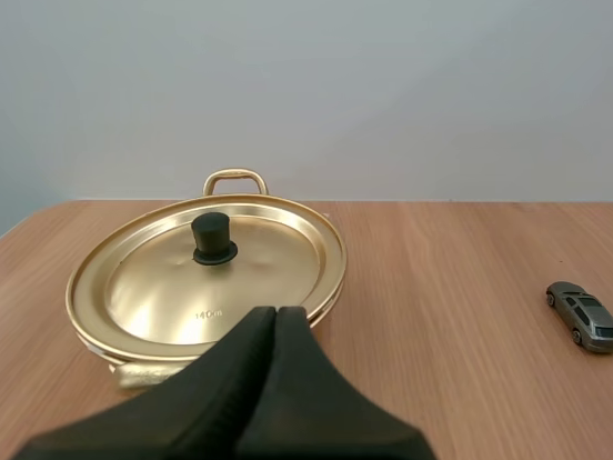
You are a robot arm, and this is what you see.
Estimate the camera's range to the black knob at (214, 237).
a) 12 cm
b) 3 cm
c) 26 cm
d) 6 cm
c
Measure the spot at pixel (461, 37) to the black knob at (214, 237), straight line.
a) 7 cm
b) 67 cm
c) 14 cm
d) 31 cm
d
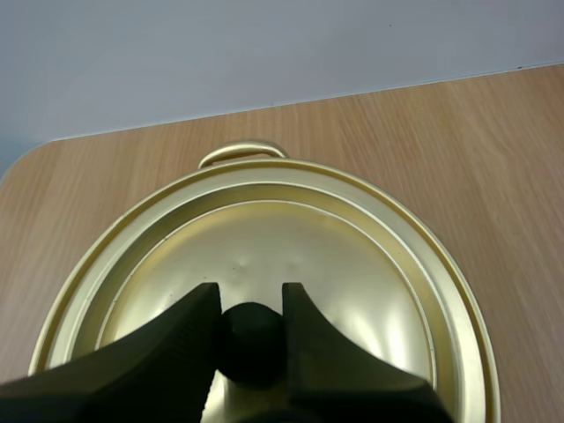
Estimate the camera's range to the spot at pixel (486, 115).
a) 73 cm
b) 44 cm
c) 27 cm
c
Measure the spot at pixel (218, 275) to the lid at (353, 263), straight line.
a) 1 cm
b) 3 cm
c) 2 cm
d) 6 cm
d
